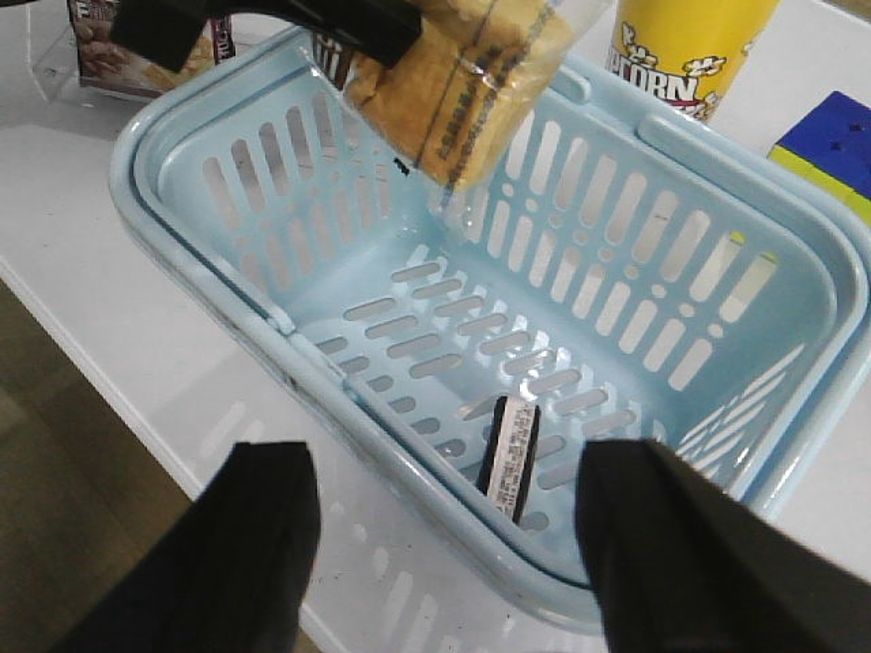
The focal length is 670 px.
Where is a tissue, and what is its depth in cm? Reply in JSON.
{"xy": [513, 456], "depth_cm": 36.6}
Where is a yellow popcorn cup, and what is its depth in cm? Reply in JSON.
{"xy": [681, 46], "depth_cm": 46.7}
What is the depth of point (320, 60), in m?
0.33
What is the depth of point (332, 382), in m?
0.25
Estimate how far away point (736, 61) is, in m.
0.49
